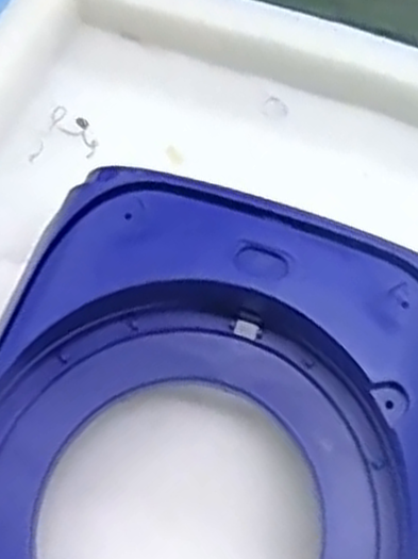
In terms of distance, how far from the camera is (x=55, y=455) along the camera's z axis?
0.302 metres

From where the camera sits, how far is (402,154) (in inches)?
14.37

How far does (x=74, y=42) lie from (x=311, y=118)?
4.44 inches

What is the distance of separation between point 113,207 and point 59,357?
0.055m

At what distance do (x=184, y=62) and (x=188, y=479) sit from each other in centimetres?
17.9

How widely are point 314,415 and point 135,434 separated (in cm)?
6.6

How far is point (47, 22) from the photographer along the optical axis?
37.4 centimetres

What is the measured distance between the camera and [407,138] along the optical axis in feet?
1.202

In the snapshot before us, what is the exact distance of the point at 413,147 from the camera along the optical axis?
0.366m

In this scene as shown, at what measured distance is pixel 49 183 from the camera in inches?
14.44

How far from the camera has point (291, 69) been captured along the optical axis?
359 millimetres

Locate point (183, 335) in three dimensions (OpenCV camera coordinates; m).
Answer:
(-0.009, 0.020, 0.310)

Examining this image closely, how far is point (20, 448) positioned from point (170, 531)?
0.204 ft

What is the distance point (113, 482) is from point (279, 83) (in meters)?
0.178

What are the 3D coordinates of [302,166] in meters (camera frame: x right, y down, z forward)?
(0.041, -0.049, 0.369)

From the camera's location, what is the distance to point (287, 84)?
0.366m

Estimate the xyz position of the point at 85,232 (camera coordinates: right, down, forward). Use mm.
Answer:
(-44, -17, 307)

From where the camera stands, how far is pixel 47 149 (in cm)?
36.9
